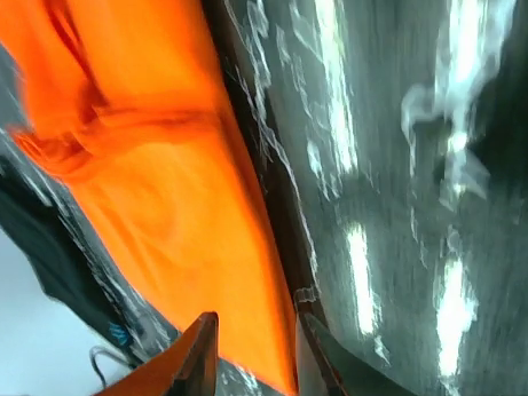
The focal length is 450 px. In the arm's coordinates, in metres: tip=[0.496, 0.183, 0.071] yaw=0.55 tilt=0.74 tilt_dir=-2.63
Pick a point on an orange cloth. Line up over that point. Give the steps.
Orange cloth: pixel (135, 129)
Spot straight below the gripper: (358, 225)
Offset right in the picture: about -0.105 m
Offset up in the picture: about 0.013 m
Picture right, in the arm's axes = (cos(yaw), sin(yaw)) = (cos(0.55), sin(0.55)) = (0.853, 0.523)
Picture up, in the arm's axes = (-sin(yaw), cos(yaw)) = (-0.523, 0.853)
Move = offset right * picture right + offset up * picture up = -0.105 * (0.853, 0.523) + 0.013 * (-0.523, 0.853) = (-0.096, -0.044) m
Goal = tip + move = (0.496, 0.183) + (-0.096, -0.044) = (0.400, 0.139) m
Length of the move = sqrt((-0.096)^2 + (-0.044)^2) = 0.106 m
Lined up already (within 0.02 m)? 0.106 >= 0.02, so no
